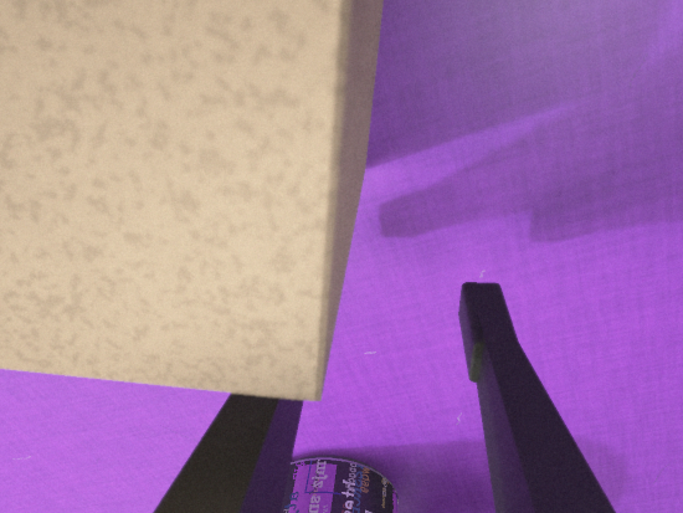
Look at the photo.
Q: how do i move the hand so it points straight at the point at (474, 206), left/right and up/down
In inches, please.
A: right by 1, up by 1
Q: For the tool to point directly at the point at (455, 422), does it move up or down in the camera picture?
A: down
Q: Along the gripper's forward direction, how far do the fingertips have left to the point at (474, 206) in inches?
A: 1
